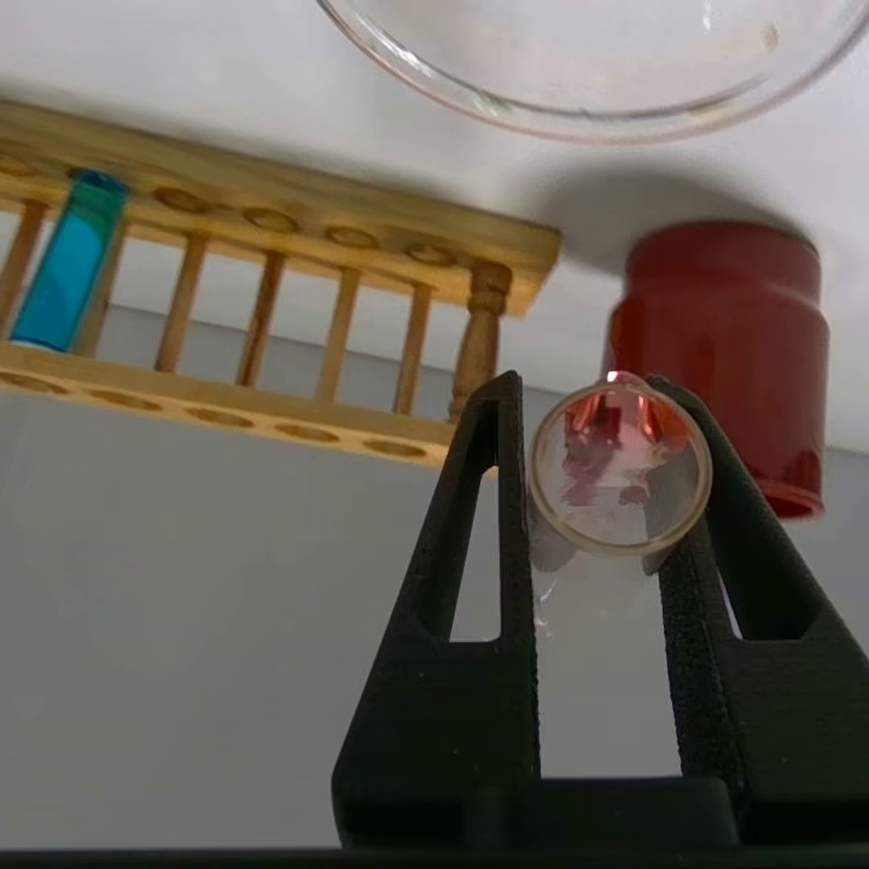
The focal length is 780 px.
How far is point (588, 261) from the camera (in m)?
0.301
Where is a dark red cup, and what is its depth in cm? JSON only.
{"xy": [722, 351], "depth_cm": 24.3}
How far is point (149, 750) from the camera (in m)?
0.406
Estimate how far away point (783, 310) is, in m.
0.247
